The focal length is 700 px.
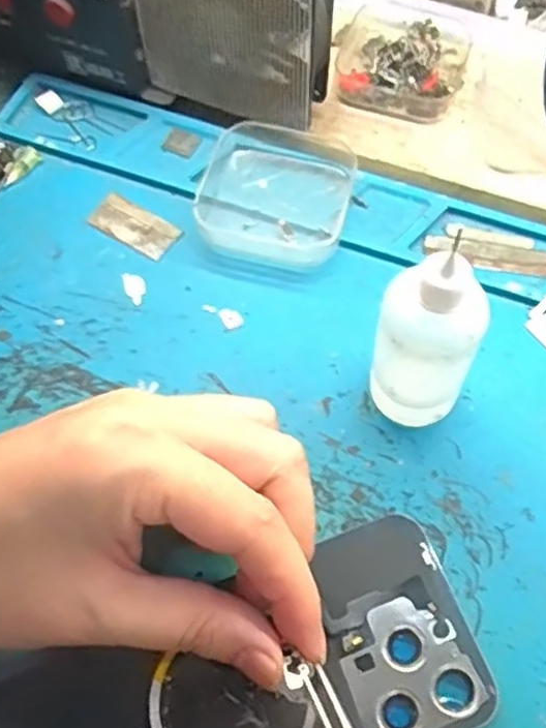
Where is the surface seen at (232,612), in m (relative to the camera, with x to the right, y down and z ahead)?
(-0.012, 0.071, 0.200)

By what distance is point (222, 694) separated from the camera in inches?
8.78

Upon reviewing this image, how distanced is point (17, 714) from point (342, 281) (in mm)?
198

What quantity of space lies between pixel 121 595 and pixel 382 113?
0.266m

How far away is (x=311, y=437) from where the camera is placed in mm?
268

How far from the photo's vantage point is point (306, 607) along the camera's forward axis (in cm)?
19.7

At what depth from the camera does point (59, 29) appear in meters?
0.331

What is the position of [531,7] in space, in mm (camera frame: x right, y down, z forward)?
(137, -188, 374)

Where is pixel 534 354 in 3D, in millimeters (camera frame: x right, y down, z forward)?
(107, -4, 282)

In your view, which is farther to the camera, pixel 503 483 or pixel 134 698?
pixel 503 483

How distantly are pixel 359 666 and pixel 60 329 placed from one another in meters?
0.176

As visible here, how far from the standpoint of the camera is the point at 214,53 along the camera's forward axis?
325 mm

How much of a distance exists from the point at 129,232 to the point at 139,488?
0.162 m

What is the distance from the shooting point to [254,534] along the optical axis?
0.191 metres

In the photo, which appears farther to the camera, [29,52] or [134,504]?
[29,52]

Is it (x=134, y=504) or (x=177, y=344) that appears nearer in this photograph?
(x=134, y=504)

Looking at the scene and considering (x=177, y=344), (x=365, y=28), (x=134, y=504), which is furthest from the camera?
(x=365, y=28)

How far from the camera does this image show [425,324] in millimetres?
219

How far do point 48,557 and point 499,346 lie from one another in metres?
0.188

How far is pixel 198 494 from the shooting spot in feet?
0.614

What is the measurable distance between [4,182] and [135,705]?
23.4 centimetres

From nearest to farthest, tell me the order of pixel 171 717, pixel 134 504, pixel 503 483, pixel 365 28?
pixel 134 504 → pixel 171 717 → pixel 503 483 → pixel 365 28

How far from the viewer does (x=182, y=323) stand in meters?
0.296
